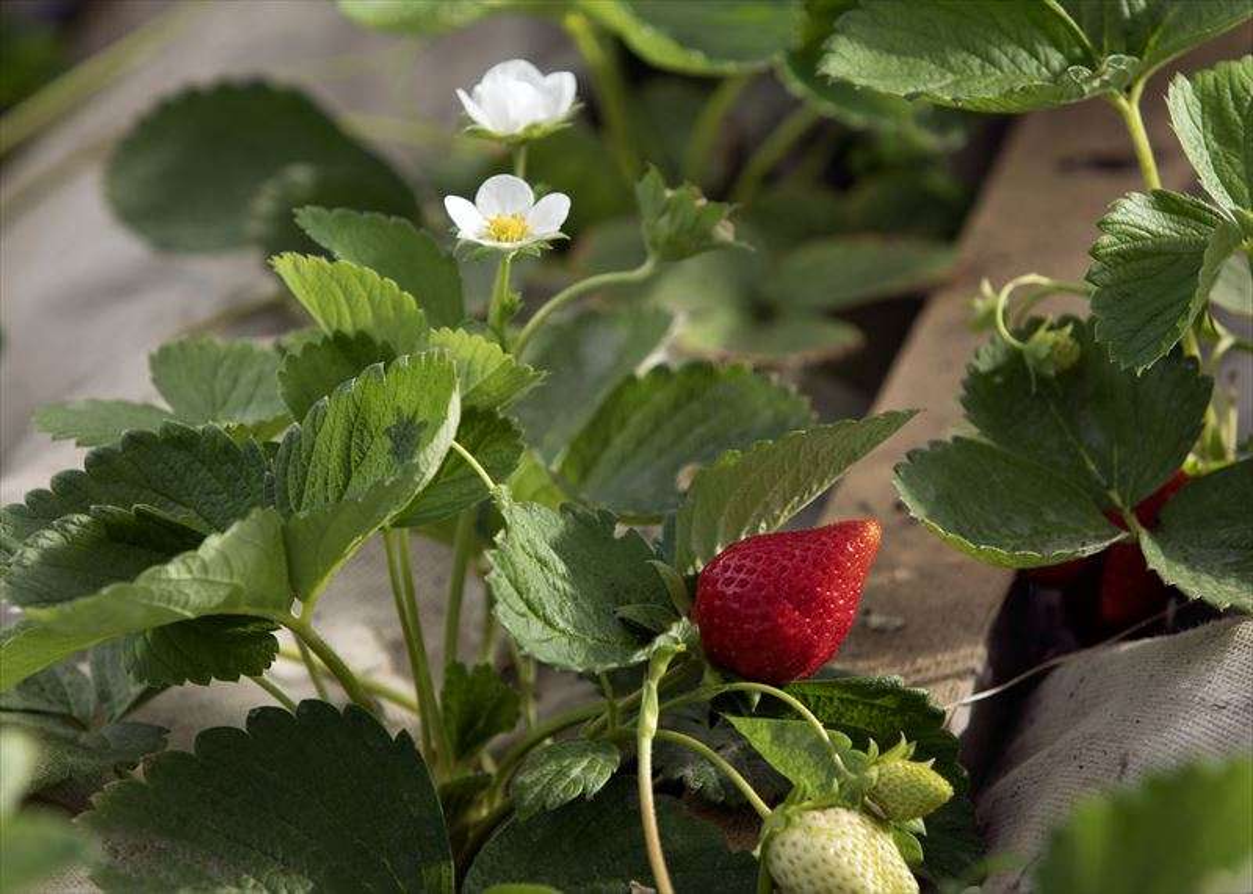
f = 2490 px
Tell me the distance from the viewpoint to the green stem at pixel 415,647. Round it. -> 54 cm or so.
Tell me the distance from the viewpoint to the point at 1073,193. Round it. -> 76 cm or so.
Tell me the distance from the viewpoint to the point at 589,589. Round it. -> 52 cm or so.
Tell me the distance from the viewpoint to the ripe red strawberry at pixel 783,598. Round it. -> 51 cm or so.
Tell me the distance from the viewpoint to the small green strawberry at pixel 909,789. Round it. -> 48 cm or so.
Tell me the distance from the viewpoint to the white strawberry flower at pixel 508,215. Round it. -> 54 cm or so.
